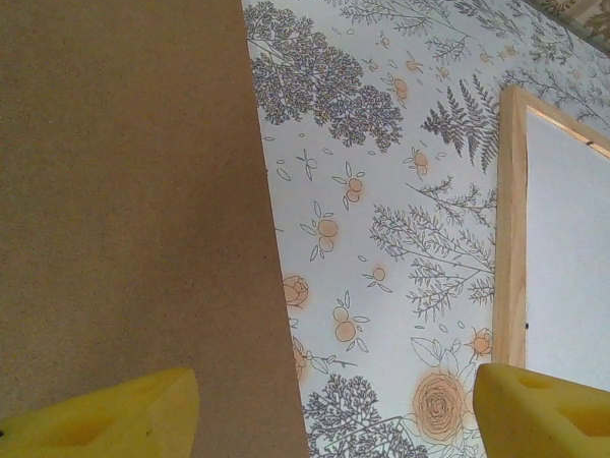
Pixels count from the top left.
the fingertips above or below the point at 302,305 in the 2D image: below
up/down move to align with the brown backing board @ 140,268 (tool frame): down: 0.023 meters
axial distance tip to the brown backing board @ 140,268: 0.094 meters
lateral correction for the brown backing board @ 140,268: left
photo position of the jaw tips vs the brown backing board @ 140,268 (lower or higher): lower
